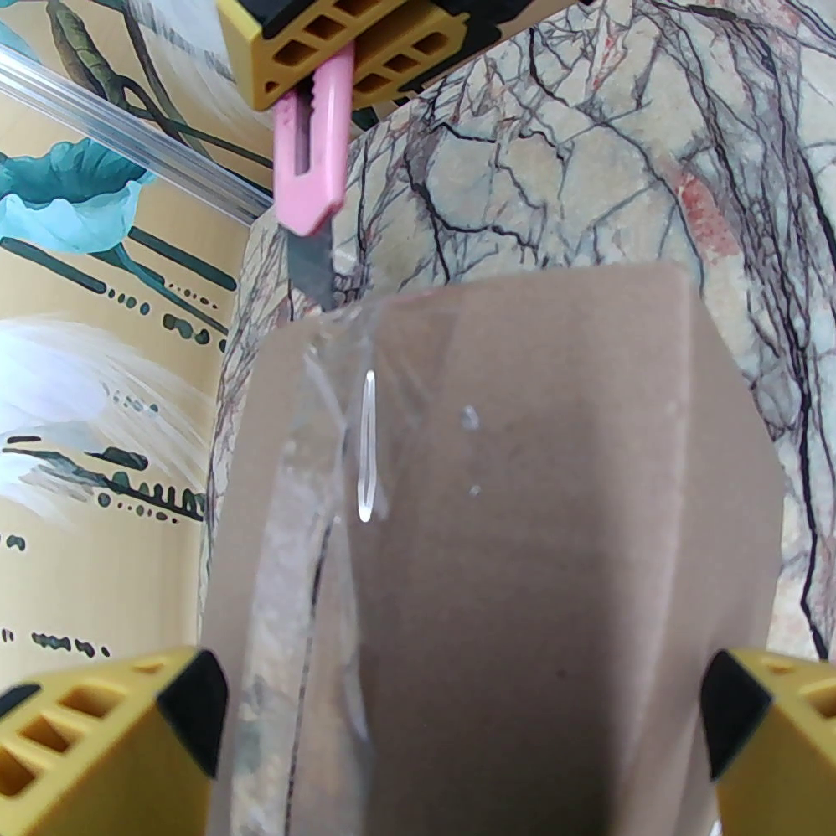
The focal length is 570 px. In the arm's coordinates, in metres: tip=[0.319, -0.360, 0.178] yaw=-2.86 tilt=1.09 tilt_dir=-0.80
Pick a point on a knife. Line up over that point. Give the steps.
Knife: at (308, 141)
Spot straight below the gripper: (435, 670)
Error right in the image ≈ -0.024 m
Error up in the image ≈ 0.131 m
Image right, in the arm's axes = (cos(yaw), sin(yaw)) = (cos(-2.86), sin(-2.86)) = (-0.961, -0.278)
Image up, in the arm's axes = (-sin(yaw), cos(yaw)) = (0.278, -0.961)
Move = error right × image right + error up × image up = -0.024 × (-0.961, -0.278) + 0.131 × (0.278, -0.961) = (0.059, -0.119) m
Goal = tip + move = (0.319, -0.360) + (0.059, -0.119) = (0.378, -0.479) m
Length of the move = √(0.059² + (-0.119)²) = 0.133 m
Lined up before moving (within 0.02 m)? 0.133 ≥ 0.02, so no
